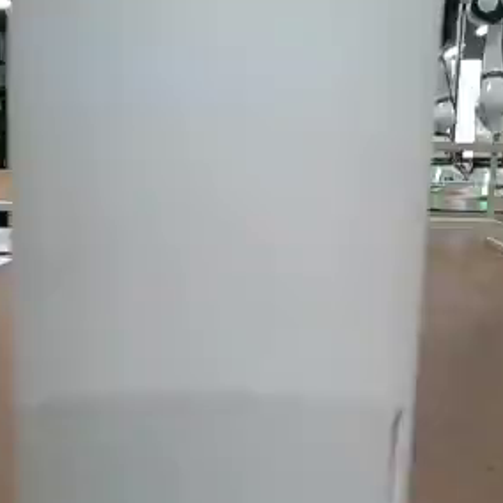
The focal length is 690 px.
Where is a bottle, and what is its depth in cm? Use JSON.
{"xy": [222, 71], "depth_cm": 7.5}
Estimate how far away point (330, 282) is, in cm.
8.3
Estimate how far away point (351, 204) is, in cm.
8.2
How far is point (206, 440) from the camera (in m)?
0.083
